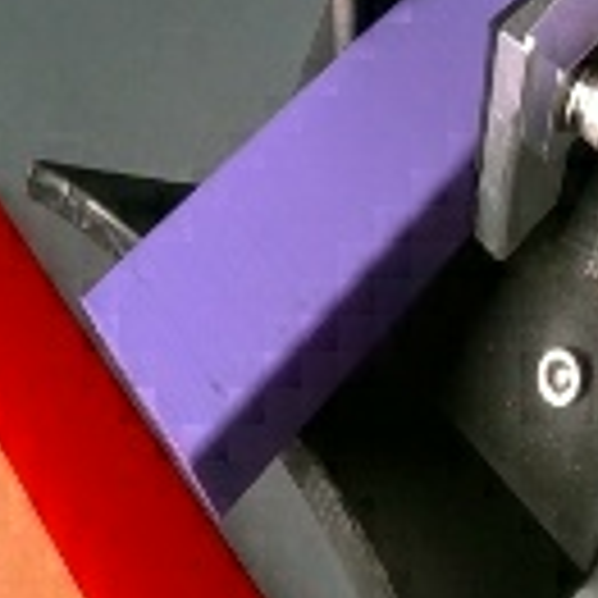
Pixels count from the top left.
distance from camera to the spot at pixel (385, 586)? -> 12 centimeters.
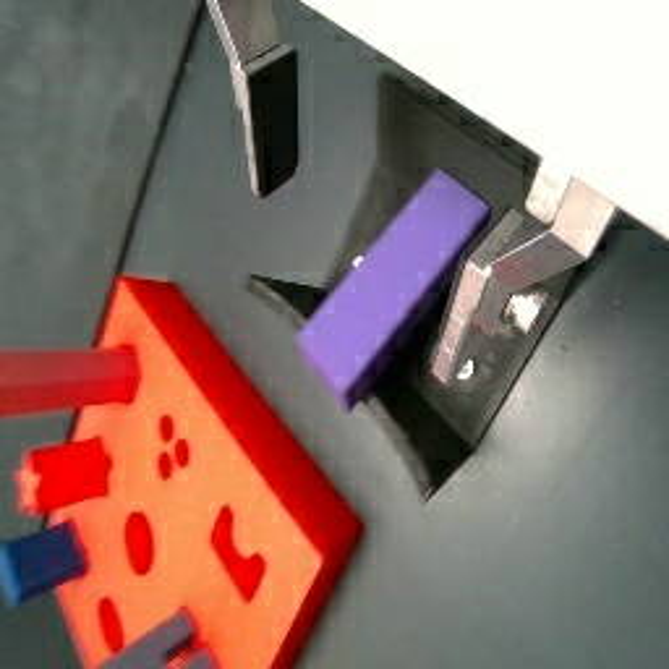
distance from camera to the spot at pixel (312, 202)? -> 28 centimeters.
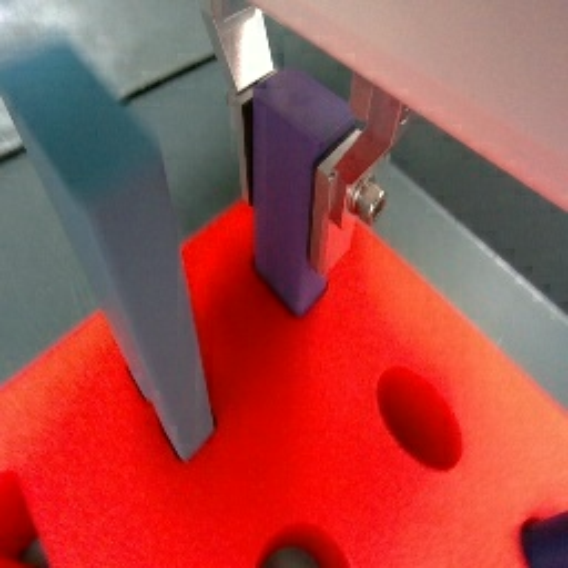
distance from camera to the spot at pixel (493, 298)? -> 23 centimeters.
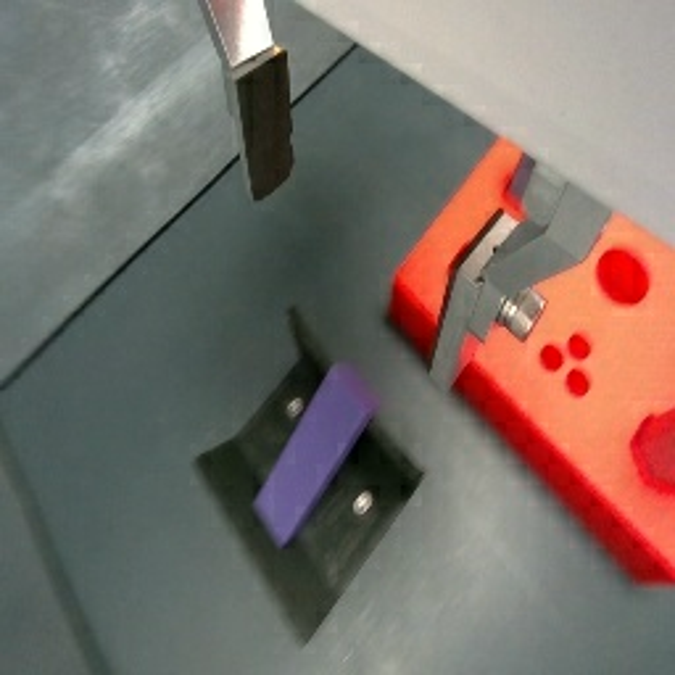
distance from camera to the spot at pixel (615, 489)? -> 26 centimeters.
